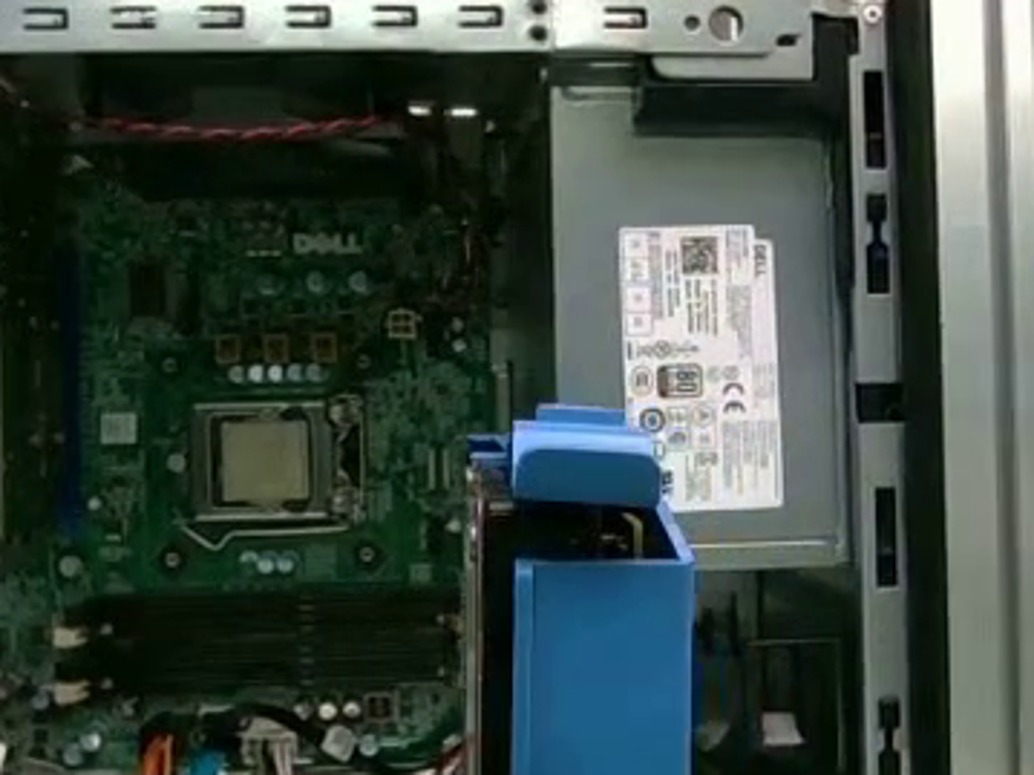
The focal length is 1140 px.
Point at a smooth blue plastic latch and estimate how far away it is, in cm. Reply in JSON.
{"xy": [600, 715], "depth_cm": 12.3}
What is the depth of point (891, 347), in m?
0.304
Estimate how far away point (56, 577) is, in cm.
43.3
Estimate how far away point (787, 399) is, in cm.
31.1
